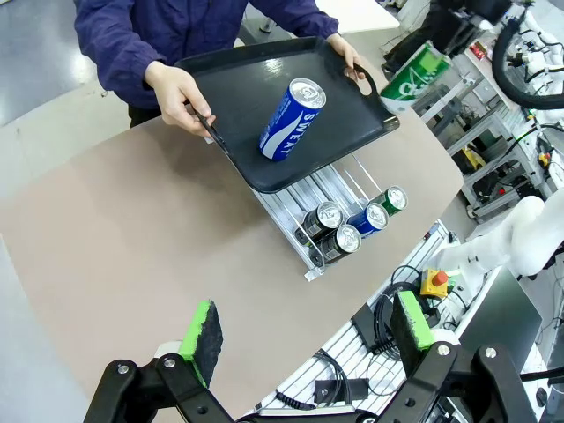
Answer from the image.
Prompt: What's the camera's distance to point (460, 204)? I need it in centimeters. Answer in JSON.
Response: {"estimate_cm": 233.5}

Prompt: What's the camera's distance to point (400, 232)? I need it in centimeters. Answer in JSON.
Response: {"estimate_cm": 76.9}

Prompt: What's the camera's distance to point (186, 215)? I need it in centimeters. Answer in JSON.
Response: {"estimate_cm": 59.3}

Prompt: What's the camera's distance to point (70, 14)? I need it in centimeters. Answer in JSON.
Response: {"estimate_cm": 170.0}

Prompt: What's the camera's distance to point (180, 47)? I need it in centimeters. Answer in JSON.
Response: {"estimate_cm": 65.7}

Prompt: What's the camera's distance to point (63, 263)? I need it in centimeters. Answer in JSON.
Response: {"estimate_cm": 47.3}

